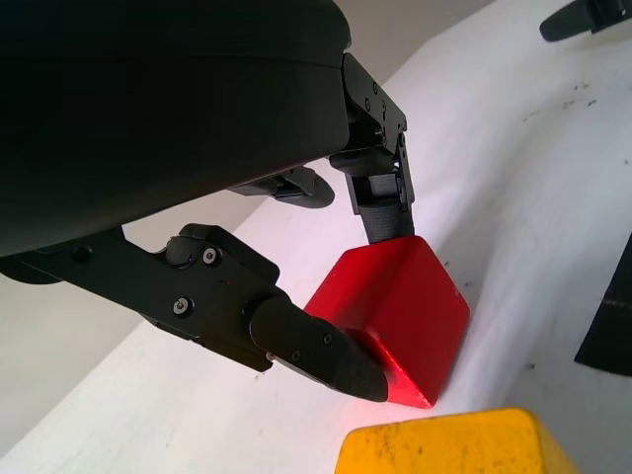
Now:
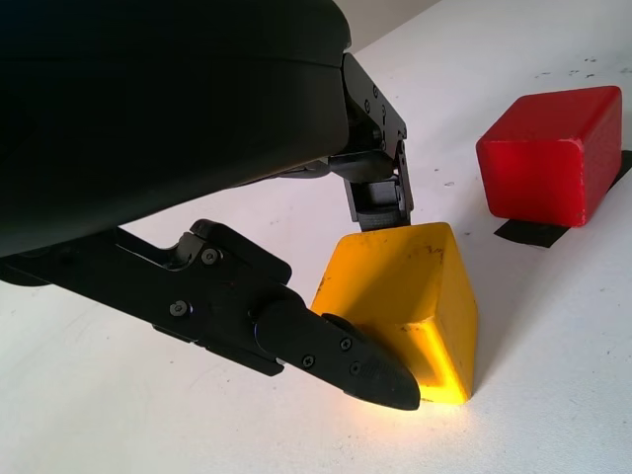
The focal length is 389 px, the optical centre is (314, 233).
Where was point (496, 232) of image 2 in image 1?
[578, 361]
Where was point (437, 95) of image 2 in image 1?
[414, 170]
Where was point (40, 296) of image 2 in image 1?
out of view
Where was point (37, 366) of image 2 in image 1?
out of view
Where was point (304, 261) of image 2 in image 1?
[305, 445]
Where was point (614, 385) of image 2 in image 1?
out of view
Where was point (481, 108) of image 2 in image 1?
[471, 173]
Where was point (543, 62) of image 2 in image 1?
[521, 106]
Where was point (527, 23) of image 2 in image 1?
[482, 74]
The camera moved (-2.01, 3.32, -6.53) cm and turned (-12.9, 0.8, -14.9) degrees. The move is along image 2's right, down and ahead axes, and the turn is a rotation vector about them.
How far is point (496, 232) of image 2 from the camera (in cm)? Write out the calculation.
Match in image 1: (578, 361)
Lens distortion: small
Corrected for the turn = (578, 361) rotated by (12.9, -0.8, 14.9) degrees = (526, 327)
Parallax in y = 327 - 232 = 95 px
Pixels from centre = 327 - 233 = 94 px
Depth = (focal length * move down - pixels from centre * move ahead) / parallax = (389 * 3.32 - 94 * (-6.53)) / 95 = (1291.48 - (-613.82)) / 95 = 1905.3 / 95 = 20.1 cm
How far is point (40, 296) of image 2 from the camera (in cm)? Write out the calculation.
Match in image 1: out of view, so can't triangulate
Depth ~ 45.7 cm
